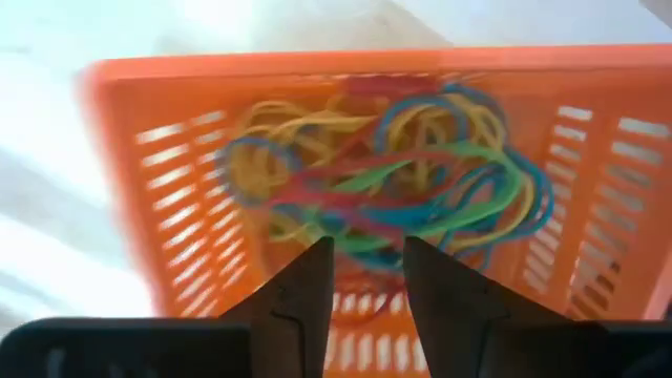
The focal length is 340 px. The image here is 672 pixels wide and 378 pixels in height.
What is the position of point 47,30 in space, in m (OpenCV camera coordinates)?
(-0.114, -0.063, 0.133)

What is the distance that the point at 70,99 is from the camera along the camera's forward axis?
143mm

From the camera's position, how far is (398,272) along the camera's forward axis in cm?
14.2

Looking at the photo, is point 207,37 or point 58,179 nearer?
point 207,37

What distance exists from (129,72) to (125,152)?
0.02 metres

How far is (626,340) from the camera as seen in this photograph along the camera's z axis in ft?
0.12

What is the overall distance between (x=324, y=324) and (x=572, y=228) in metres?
0.10

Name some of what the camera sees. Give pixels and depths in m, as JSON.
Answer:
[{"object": "orange bin", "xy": [158, 167], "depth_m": 0.102}]

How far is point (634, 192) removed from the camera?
98 millimetres

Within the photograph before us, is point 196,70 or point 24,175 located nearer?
point 196,70

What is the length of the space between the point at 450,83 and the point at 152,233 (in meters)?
0.11

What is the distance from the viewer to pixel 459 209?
128 millimetres

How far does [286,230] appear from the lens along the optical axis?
14.0 centimetres

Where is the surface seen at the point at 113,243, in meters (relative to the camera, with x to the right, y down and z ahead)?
(-0.112, 0.026, 0.170)

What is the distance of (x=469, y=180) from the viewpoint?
0.416ft

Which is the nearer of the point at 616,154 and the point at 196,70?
the point at 196,70

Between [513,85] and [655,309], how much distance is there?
79 mm

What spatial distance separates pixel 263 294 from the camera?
0.07 m
